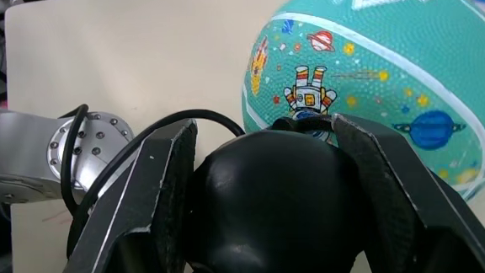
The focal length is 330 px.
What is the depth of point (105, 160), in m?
0.222
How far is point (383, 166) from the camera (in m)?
0.068
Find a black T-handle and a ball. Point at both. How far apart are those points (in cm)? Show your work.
Black T-handle: pixel (274, 220), depth ≈ 7.0 cm
Ball: pixel (375, 77), depth ≈ 16.2 cm
Gap in the image plane ≈ 7.3 cm
Depth gap = 16.2 - 7.0 = 9.2 cm
Total distance = sqrt(gap in the image plane^2 + depth gap^2) = sqrt(7.3^2 + 9.2^2) = 11.7 cm
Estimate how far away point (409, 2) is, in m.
0.174
